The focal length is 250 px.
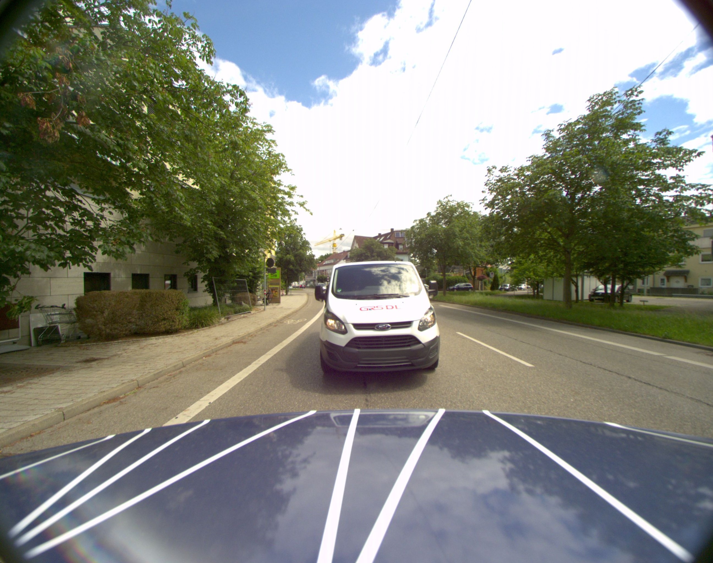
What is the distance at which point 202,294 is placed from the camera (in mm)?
11677

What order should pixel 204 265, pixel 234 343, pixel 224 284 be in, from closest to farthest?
pixel 234 343 → pixel 204 265 → pixel 224 284

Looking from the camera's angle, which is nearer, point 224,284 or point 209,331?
point 209,331

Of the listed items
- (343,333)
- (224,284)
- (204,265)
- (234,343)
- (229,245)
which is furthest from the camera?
(224,284)

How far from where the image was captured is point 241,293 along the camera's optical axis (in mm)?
16386

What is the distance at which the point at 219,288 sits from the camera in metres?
11.4

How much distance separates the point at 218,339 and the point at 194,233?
11.2ft

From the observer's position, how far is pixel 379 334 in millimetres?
3393

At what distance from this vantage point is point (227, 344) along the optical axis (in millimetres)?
7281

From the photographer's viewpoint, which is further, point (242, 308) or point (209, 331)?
point (242, 308)

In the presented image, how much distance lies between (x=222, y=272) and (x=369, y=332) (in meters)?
9.36

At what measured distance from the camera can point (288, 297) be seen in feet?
98.5

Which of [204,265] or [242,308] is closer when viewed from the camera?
[204,265]

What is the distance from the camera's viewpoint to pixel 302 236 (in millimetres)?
34947

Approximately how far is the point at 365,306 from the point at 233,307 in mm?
12328

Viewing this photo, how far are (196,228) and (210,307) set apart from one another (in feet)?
24.4

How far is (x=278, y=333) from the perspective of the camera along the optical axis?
29.5 feet

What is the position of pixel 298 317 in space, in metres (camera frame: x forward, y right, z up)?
(13.33, -3.14, -1.75)

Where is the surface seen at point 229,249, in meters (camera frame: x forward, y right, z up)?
(10.26, -5.27, 1.41)

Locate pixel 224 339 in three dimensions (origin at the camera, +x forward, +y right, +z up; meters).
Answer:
(8.19, -4.36, -1.80)

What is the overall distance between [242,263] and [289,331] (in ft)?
12.9

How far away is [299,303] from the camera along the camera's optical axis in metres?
21.1

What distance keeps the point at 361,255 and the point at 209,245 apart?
3440 cm
